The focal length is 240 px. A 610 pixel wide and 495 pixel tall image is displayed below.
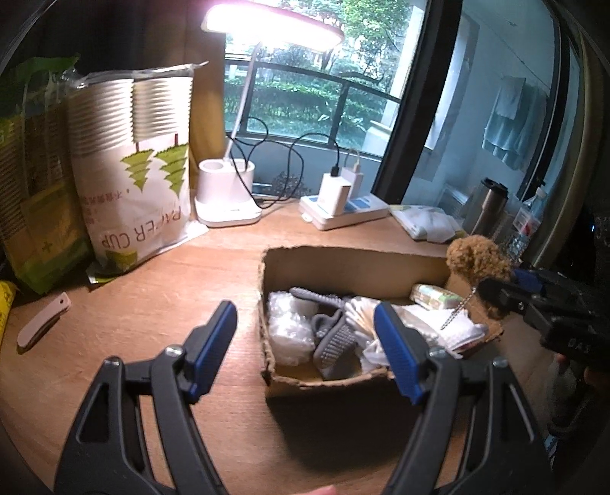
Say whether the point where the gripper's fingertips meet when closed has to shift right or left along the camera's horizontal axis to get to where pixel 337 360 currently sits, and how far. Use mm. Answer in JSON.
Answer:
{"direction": "right", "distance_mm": 29}

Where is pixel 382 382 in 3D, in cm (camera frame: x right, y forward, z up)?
(7.5, 18.3, -12.9)

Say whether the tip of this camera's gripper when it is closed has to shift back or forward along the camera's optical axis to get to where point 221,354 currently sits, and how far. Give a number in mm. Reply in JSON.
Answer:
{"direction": "back", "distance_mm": 39}

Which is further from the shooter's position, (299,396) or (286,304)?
(286,304)

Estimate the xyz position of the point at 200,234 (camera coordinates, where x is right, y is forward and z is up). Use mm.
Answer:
(-144, 309, 16)

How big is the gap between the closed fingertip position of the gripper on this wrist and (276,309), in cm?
7.2

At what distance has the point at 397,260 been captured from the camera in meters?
0.258

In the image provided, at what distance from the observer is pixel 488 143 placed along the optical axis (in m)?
1.359

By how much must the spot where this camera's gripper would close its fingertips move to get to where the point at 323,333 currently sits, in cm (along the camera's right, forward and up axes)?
(1.7, 4.8, -3.6)

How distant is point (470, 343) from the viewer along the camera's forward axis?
0.158 metres

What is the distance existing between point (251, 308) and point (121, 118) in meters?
0.235

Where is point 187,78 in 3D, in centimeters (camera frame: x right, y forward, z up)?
(-12.4, 18.1, 18.0)

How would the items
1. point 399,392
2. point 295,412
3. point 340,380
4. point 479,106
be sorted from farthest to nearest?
point 479,106 > point 399,392 > point 295,412 > point 340,380

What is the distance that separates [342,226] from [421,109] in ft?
1.197

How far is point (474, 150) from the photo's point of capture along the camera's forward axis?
1.542 metres

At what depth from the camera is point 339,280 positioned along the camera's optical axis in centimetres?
25.5

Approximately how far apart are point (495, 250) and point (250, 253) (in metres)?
0.278

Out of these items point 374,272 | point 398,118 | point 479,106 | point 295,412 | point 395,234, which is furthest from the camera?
point 479,106

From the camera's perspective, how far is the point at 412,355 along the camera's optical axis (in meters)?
0.074

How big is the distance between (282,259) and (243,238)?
0.122 m

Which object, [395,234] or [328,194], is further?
[395,234]

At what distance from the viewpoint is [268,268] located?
0.221 meters

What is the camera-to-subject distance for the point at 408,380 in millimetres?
71

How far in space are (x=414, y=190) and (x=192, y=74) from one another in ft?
7.482

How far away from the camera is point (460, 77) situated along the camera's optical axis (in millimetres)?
1369

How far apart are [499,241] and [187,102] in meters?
0.706

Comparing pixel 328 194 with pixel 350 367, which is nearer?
pixel 350 367
